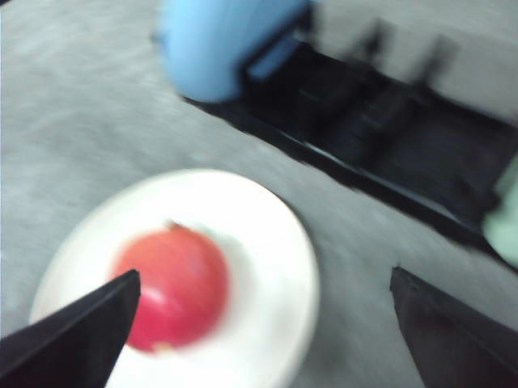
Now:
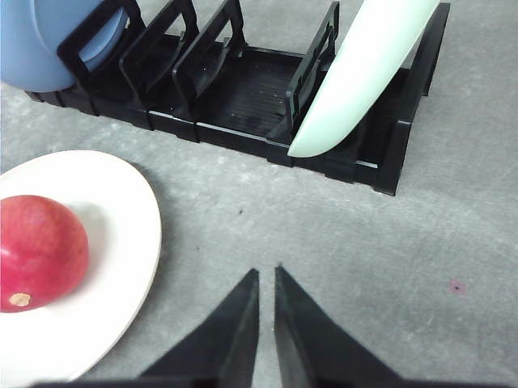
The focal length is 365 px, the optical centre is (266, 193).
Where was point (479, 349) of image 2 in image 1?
out of view
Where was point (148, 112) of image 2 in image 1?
[307, 147]
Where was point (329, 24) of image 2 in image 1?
out of view
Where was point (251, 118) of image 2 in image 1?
[426, 179]
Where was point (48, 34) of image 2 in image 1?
[232, 48]
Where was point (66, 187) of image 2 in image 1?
[207, 205]
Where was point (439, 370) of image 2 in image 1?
out of view
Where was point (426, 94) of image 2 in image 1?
out of view
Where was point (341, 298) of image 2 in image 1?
out of view
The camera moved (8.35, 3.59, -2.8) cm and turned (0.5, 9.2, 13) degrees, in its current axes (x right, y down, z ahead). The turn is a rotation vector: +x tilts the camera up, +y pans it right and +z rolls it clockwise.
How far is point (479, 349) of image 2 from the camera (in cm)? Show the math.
Match in image 1: out of view, so can't triangulate
Depth ≈ 21.3 cm
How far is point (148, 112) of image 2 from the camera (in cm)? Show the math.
Match in image 1: (307, 147)
Lens distortion: small
With the camera's turn undone = (307, 147) rotated by (-0.5, -9.2, -13) degrees = (238, 149)
Parallax in x = 238 − 148 = 90 px
Pixels from centre = 238 − 266 = -28 px
Depth = (focal length × move right − pixels from centre × move ahead) / parallax = (365 × 8.35 − (-28) × (-2.8)) / 90 = (3047.75 − 78.4) / 90 = 2969.35 / 90 = 33.0 cm
